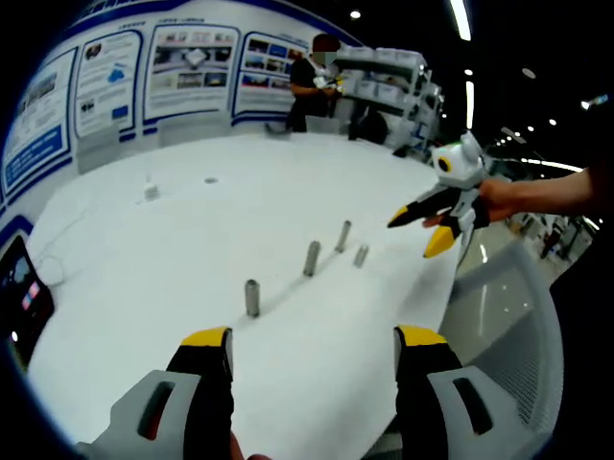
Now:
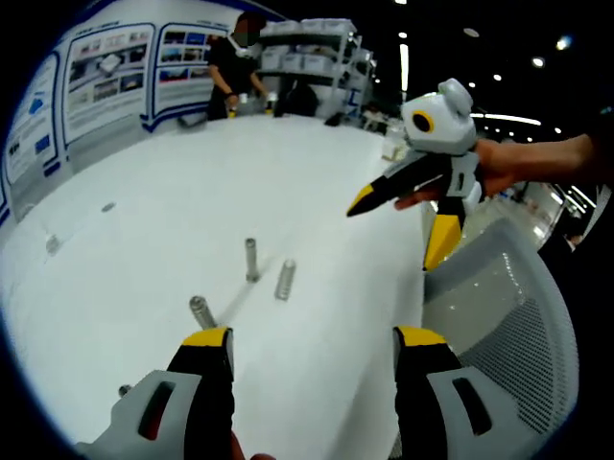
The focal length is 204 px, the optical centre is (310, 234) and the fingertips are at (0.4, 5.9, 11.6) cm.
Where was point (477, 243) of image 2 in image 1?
[492, 261]
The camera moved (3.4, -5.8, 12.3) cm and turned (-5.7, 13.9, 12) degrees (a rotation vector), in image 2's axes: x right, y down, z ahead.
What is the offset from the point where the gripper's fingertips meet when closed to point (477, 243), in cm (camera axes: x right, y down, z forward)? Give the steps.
Match in image 1: (492, 261)
Lens distortion: too large to triangulate
Depth by eye ≈ 21.5 cm
Right of the camera ≈ 23.5 cm
Down from the camera ≈ 1.3 cm
From the fingertips = (right, down, depth) - fingertips = (23.5, 1.3, 21.5) - (0.4, 5.9, 11.6) = (23.1, -4.6, 9.9) cm
Would closing now pinch that exact spot? no
